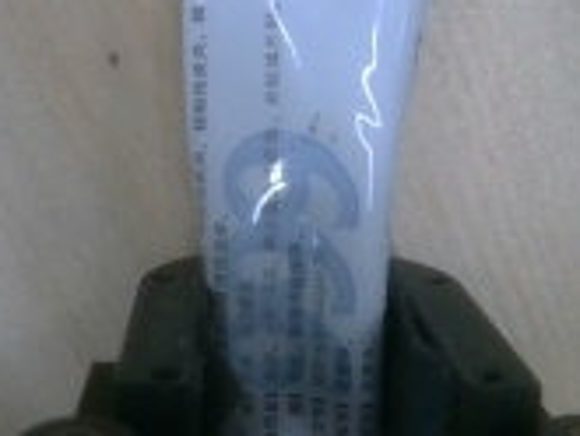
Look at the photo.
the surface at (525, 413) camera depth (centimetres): 7.3
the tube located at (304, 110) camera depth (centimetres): 8.2
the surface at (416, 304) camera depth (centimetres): 8.9
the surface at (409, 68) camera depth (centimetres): 8.3
